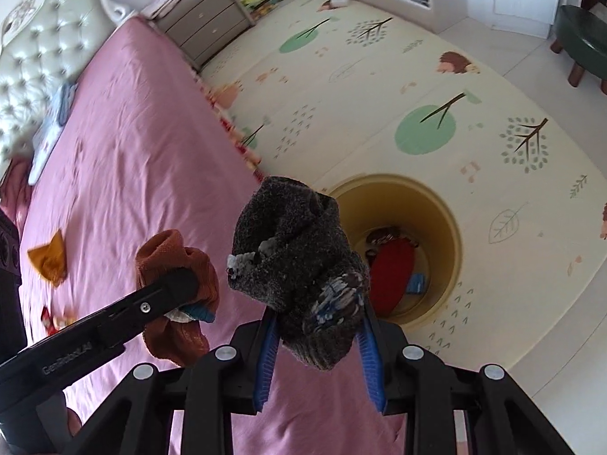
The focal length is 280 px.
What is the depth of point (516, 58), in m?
0.698
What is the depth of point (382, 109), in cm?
82.9
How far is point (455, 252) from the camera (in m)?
0.422
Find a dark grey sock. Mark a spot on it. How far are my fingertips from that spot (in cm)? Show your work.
Where the fingertips would meet: pixel (319, 308), depth ~ 12.9 cm
Dark grey sock: pixel (291, 259), depth ~ 10.0 cm
Ahead = object depth - fingertip depth = 10.0 - 12.9 = -2.9 cm
Right of the fingertips ~ -1.0 cm
Down from the fingertips ~ -2.6 cm
Total distance = sqrt(ahead**2 + right**2 + down**2) = sqrt((-2.9)**2 + (-1.0)**2 + (-2.6)**2) = 4.0 cm
